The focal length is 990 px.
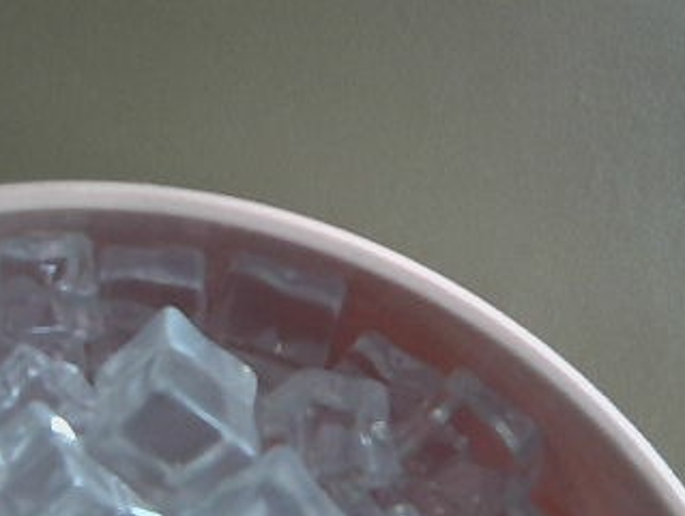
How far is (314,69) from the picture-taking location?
0.727 feet

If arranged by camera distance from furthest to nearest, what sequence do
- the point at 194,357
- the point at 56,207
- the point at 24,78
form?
the point at 24,78, the point at 194,357, the point at 56,207

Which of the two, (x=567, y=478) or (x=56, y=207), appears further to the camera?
(x=567, y=478)

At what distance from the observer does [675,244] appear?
0.23 m

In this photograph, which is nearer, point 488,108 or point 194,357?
point 194,357

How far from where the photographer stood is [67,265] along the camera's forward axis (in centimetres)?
17.4

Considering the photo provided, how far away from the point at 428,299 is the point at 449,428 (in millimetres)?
58

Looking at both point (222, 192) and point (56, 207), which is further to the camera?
point (222, 192)

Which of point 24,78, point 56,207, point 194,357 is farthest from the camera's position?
point 24,78

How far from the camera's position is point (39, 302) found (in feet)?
0.57

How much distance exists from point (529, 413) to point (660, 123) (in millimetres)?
84

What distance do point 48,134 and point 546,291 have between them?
120 millimetres

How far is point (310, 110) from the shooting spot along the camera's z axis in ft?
0.73

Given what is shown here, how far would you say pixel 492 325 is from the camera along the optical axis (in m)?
0.13

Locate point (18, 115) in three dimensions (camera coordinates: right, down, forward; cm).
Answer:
(-7.4, -3.2, 22.1)

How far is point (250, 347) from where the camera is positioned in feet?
0.61

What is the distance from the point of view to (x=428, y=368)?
0.598 feet

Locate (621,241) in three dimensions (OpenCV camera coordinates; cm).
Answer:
(6.4, -0.4, 23.1)

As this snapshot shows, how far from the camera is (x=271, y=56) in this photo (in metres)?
0.22

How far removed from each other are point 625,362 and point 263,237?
0.434 feet

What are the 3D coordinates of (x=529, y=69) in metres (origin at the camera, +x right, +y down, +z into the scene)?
(0.042, -0.042, 0.223)

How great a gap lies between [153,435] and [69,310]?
0.03 metres
